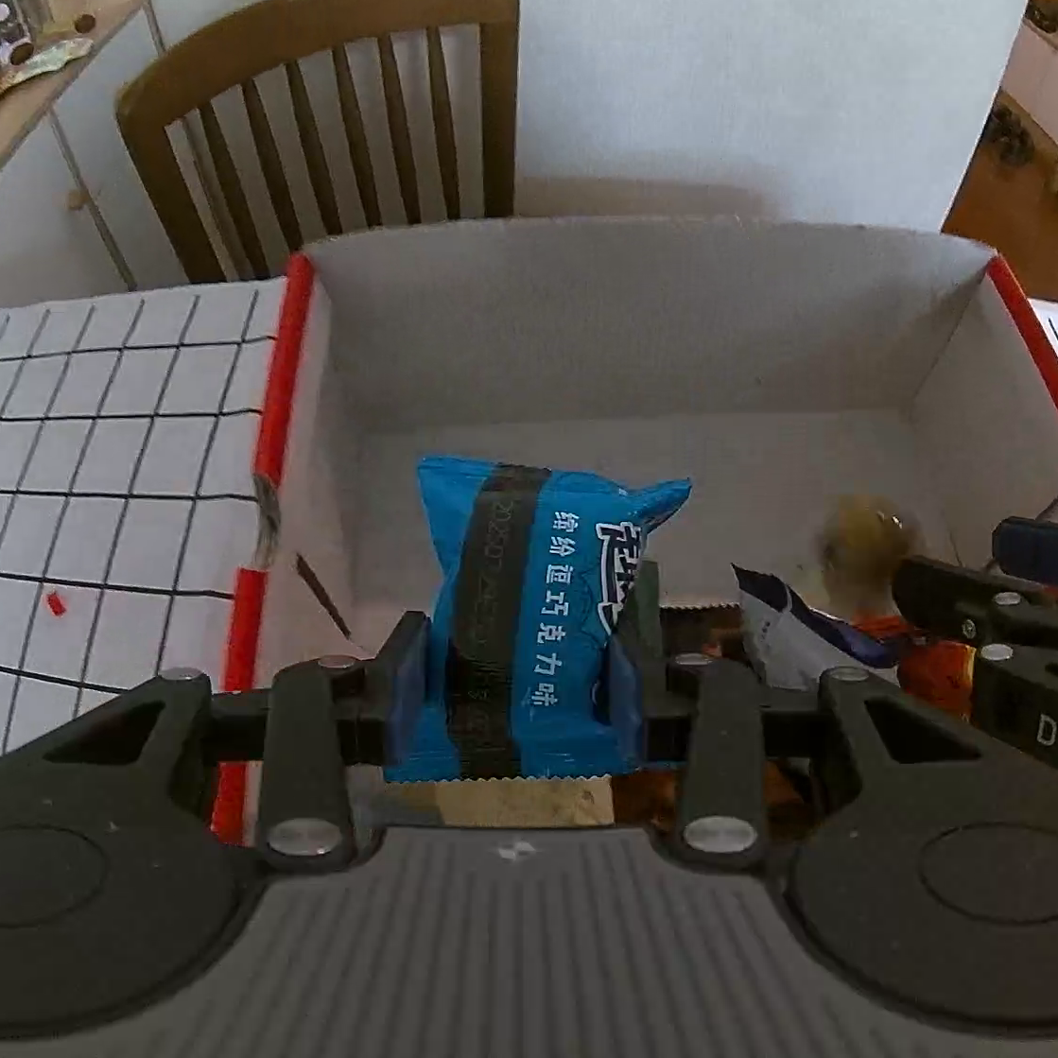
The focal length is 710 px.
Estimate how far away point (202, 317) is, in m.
0.365
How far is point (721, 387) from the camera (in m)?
0.304
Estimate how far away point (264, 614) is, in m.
0.169
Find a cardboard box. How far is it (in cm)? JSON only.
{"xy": [791, 369], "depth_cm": 29.5}
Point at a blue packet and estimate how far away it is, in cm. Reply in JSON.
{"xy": [539, 552], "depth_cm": 14.1}
